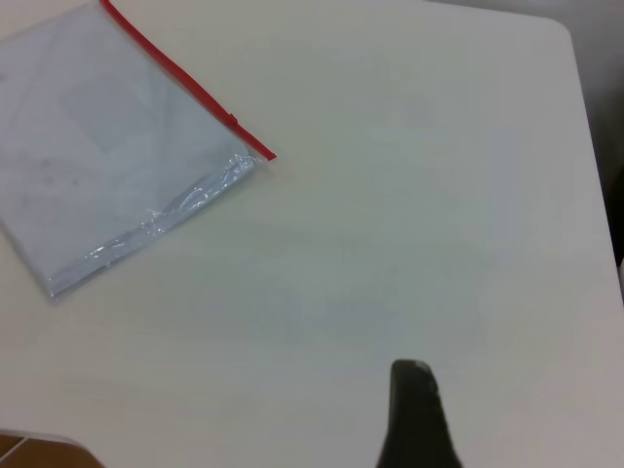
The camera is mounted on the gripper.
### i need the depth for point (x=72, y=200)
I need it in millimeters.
The camera is 547 mm from point (x=72, y=200).

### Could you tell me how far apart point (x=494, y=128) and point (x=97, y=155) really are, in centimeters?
About 40.1 cm.

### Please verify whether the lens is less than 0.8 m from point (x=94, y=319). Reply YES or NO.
YES.

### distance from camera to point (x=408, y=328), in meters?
Depth: 0.500 m.

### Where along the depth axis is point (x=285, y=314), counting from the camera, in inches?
I'd estimate 19.7 in.

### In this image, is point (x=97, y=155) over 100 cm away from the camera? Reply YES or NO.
NO.

